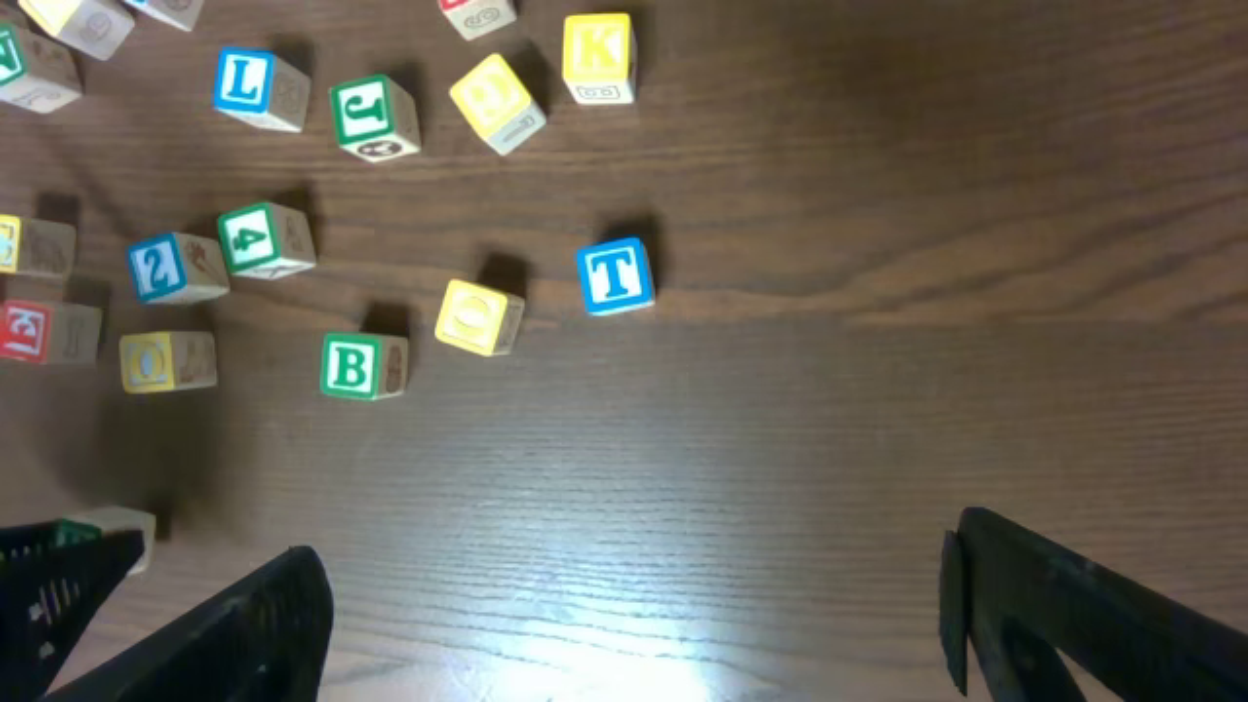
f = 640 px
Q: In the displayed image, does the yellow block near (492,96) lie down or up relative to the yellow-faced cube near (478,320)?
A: Up
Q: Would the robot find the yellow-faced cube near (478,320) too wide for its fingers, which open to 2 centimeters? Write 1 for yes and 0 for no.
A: 1
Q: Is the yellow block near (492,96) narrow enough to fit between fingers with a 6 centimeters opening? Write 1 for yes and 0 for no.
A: 1
